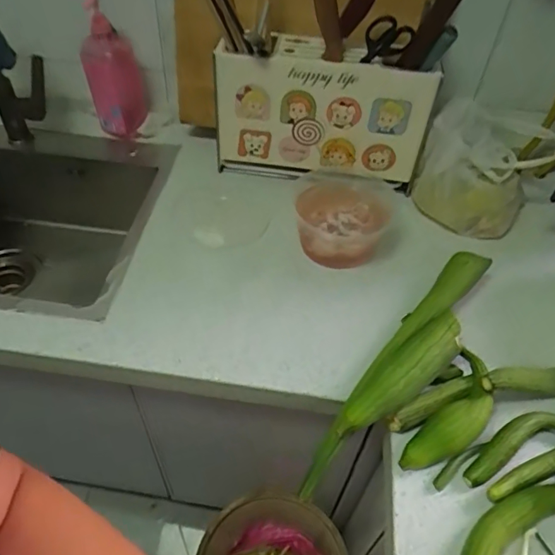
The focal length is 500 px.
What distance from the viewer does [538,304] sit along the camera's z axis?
2.524 feet

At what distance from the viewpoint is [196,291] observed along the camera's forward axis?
0.78 meters

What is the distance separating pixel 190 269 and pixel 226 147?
11.06 inches

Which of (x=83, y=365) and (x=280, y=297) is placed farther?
(x=280, y=297)

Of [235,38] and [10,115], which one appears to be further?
[10,115]

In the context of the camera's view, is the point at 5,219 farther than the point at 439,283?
Yes

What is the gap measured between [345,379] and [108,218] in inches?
26.48

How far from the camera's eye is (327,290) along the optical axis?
0.80m

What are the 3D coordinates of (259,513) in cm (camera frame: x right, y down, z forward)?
(-3.7, 48.9, 103.8)

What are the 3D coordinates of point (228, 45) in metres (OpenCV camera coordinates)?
(-0.079, -0.370, 0.795)

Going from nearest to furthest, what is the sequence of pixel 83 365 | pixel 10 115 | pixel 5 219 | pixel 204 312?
pixel 83 365
pixel 204 312
pixel 10 115
pixel 5 219

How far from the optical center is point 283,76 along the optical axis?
78.3cm

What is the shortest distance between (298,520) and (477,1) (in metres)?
1.20

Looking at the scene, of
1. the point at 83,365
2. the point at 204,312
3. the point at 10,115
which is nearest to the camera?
the point at 83,365

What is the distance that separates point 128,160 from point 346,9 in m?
0.49

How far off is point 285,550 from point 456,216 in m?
0.74

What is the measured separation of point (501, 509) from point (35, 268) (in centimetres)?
92.3

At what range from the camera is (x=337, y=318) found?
0.75m

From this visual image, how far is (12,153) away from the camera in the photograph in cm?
96.0

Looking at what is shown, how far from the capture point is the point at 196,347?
705 millimetres

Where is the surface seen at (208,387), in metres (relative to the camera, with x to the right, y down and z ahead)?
(-0.094, 0.150, 0.676)

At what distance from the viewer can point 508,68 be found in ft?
3.00

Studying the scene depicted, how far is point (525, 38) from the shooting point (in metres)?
0.88
